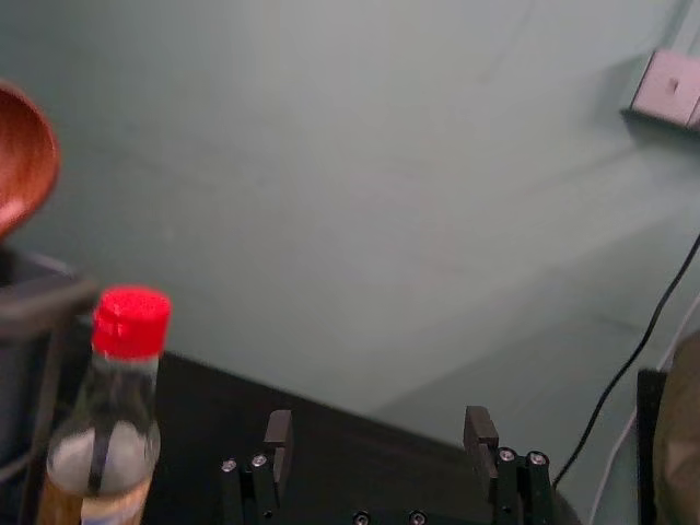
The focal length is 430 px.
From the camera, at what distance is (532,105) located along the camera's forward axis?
66.8 cm

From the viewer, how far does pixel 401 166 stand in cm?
70.5

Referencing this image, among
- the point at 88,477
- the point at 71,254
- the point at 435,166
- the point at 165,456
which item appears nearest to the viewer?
the point at 88,477

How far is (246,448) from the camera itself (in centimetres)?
37.6

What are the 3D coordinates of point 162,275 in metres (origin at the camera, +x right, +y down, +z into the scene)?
(-0.340, 0.021, 0.782)

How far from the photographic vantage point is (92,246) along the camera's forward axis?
0.775 metres

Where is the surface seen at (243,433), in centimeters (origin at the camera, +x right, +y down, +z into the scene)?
(-9.7, 15.7, 39.5)

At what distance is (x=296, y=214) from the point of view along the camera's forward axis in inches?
28.99

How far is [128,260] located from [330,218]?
1.243 feet

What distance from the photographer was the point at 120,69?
27.18 inches

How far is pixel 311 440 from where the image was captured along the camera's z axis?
41.5 centimetres

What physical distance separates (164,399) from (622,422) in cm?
83.2

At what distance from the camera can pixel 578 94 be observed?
0.660 m

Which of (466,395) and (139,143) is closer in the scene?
(139,143)

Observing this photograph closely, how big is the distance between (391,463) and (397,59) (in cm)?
56.6

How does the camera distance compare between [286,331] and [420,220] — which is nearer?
[420,220]

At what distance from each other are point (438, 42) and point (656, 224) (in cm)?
46.5

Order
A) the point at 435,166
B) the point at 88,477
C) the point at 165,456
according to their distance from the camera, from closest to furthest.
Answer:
the point at 88,477 < the point at 165,456 < the point at 435,166

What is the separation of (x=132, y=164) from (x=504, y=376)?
0.761 m

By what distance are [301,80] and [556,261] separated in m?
0.518

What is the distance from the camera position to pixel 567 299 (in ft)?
2.452

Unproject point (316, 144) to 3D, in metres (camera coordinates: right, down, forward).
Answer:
(-0.053, -0.194, 0.703)
